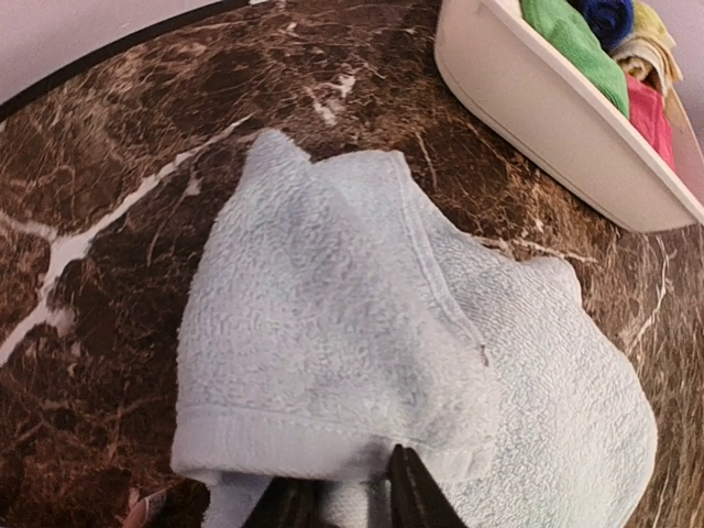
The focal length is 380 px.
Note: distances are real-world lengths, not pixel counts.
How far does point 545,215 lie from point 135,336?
9.08 inches

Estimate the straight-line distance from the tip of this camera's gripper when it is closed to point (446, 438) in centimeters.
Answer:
2.7

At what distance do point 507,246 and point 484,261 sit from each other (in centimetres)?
6.7

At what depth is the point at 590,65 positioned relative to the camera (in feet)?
0.565

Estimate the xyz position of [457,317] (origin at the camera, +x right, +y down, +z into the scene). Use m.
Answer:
(0.037, 0.017, 0.119)

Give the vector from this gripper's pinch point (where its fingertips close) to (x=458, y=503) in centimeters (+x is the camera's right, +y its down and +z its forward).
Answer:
(3.3, 1.9, 0.4)

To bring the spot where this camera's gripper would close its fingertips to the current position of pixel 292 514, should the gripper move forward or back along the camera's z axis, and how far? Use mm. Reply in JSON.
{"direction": "back", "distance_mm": 31}

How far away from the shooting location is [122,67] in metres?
0.151

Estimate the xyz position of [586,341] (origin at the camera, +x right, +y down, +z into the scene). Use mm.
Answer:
(99, 31, 129)

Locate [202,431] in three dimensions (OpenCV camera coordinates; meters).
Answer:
(-0.033, 0.040, 0.080)

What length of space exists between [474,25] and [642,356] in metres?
0.253

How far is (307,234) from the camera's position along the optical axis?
0.109 metres

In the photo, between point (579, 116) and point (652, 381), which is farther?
point (652, 381)

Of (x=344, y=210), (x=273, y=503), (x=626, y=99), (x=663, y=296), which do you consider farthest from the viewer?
(x=663, y=296)

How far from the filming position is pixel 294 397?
0.287 ft

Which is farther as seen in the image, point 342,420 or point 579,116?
point 579,116

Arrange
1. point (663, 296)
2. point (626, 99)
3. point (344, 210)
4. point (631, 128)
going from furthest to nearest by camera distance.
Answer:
1. point (663, 296)
2. point (626, 99)
3. point (631, 128)
4. point (344, 210)

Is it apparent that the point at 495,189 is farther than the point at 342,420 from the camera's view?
Yes

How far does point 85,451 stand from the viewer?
9.9 centimetres

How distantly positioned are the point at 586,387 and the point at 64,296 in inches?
8.04

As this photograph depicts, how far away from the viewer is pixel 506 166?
0.710ft

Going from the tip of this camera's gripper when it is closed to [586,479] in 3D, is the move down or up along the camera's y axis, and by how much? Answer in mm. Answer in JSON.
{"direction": "down", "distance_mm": 32}

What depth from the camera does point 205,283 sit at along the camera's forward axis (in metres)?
0.099

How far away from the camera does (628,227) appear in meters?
0.231

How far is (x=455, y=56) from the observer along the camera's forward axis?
189mm

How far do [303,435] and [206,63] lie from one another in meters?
0.178
